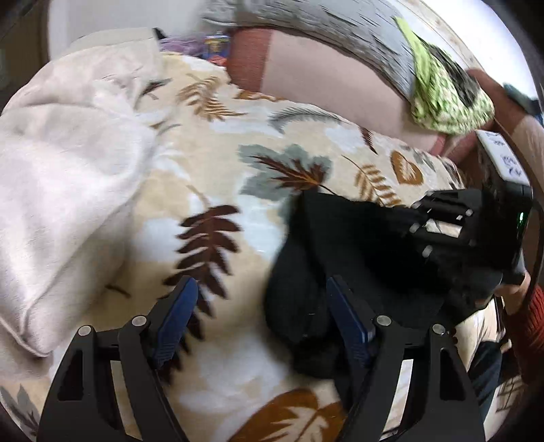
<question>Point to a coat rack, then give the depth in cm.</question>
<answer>This photo doesn't show any coat rack.</answer>
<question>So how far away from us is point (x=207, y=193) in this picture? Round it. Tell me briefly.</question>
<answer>Depth: 21 cm.</answer>
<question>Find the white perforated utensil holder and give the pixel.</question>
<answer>No white perforated utensil holder in view, so I can't say.</answer>
